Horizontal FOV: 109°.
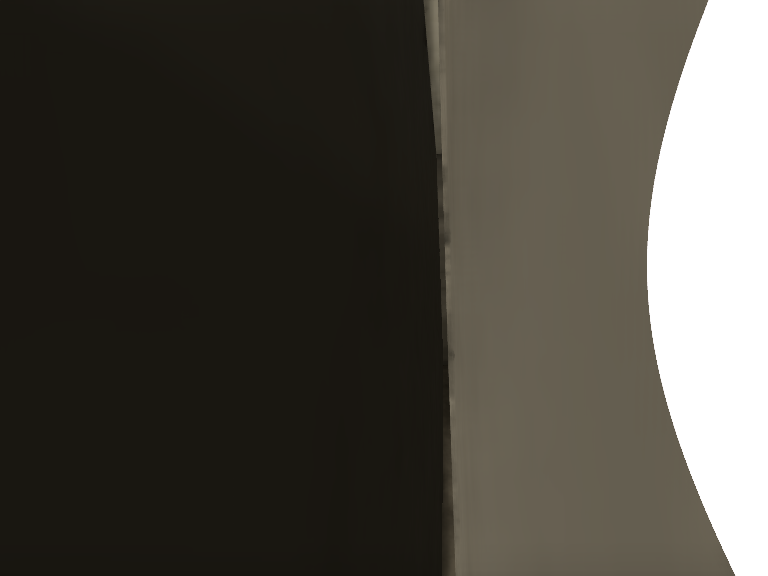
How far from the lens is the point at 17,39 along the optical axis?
61mm

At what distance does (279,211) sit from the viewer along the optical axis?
6.14 inches

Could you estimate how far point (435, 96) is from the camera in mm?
3246

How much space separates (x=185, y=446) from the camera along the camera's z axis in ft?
0.32

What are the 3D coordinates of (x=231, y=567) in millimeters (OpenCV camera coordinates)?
(-63, 115, 115)

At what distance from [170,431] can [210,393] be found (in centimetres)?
1.7

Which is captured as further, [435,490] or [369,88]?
[435,490]

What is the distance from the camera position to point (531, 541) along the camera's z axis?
3.7cm

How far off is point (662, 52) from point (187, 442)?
134 mm

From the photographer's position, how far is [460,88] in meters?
0.14

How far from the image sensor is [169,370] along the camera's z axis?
92mm

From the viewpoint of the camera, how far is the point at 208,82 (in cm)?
11.1

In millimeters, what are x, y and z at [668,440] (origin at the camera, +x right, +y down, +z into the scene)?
(14, 7, 13)

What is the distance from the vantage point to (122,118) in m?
0.08

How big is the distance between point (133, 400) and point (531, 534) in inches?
4.04

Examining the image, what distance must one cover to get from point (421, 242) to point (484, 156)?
3.567 feet

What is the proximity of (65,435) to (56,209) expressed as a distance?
5.4 centimetres

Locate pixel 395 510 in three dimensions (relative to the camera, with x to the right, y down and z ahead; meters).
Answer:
(0.019, 0.361, 0.450)

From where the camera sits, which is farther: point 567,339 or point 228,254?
point 228,254

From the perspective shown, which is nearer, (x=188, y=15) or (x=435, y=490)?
(x=188, y=15)

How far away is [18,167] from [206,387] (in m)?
0.08

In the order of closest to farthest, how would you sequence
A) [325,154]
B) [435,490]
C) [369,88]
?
1. [325,154]
2. [369,88]
3. [435,490]

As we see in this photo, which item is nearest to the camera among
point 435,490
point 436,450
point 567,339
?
point 567,339
